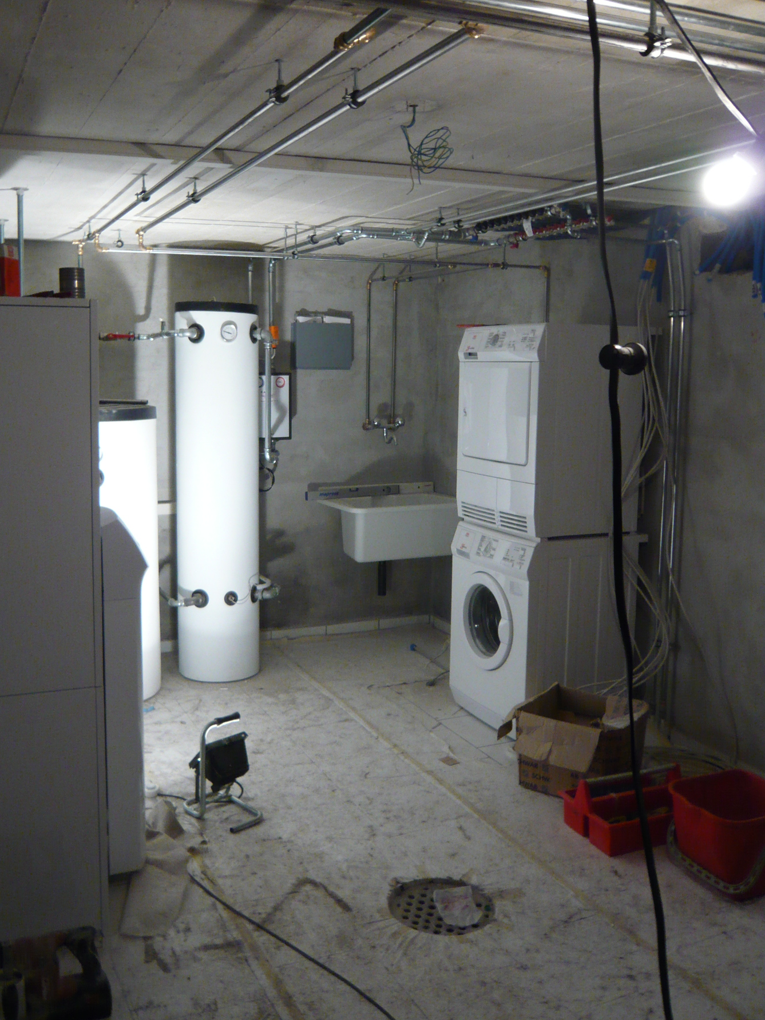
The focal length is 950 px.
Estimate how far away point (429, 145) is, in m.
2.168
